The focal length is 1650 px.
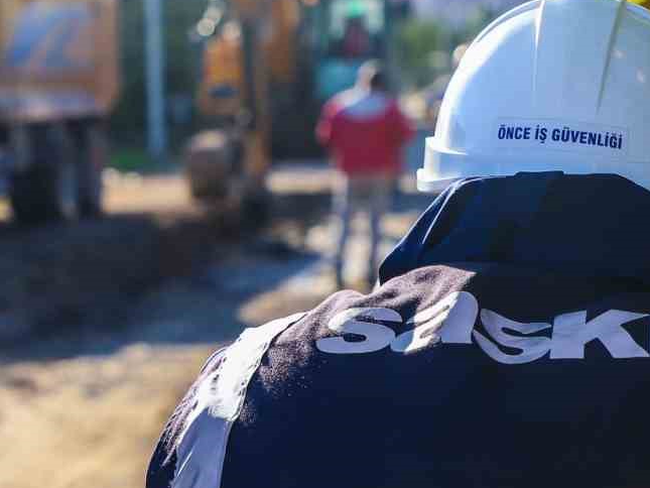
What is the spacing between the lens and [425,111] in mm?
25380

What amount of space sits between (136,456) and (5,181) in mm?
9610

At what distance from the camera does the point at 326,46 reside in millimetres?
27799

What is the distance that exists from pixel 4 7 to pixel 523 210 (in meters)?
16.4

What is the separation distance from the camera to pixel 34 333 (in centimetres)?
1398

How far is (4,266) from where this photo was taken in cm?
1580

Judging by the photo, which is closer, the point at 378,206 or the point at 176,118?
the point at 378,206

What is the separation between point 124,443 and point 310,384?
7545mm

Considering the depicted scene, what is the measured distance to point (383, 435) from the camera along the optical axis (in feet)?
6.47

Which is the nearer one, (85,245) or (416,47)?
(85,245)

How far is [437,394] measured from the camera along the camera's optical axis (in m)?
1.97

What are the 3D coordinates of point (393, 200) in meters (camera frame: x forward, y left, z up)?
(22.89, -0.94, 0.61)

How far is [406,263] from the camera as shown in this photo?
228 centimetres

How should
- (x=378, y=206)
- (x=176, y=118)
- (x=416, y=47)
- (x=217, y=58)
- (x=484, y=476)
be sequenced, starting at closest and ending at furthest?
(x=484, y=476)
(x=378, y=206)
(x=217, y=58)
(x=176, y=118)
(x=416, y=47)

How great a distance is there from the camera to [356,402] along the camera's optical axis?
201 centimetres

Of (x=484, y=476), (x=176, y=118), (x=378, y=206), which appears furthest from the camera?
(x=176, y=118)

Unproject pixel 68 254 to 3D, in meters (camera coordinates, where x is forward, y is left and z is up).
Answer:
(17.26, 2.71, -0.11)

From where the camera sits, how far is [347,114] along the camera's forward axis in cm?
1468

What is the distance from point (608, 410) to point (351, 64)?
2573 cm

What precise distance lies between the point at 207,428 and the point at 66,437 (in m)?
7.82

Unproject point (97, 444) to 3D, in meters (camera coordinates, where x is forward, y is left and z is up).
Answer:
(9.47, 1.31, -1.15)

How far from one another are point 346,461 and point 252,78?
60.3 ft

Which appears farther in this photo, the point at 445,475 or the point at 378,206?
the point at 378,206
